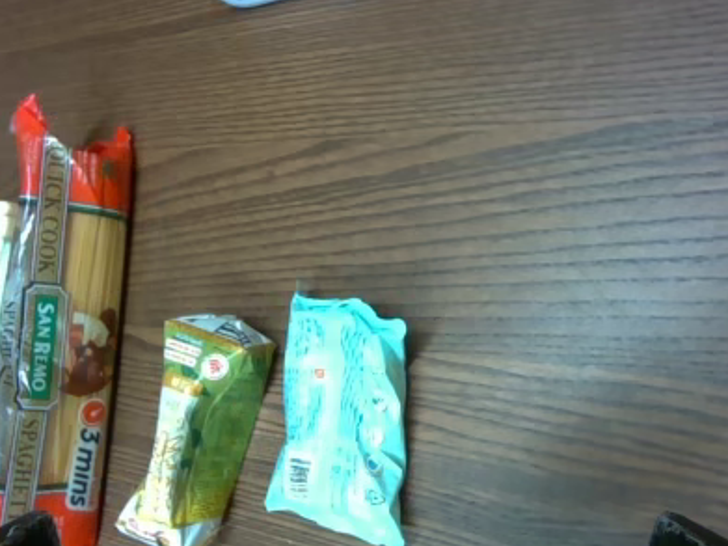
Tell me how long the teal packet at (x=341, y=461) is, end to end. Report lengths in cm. 12.3 cm.
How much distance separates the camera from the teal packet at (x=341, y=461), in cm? 31.5 cm.
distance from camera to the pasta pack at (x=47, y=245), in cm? 37.7 cm.
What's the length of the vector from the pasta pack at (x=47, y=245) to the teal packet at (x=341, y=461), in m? 0.229 m.
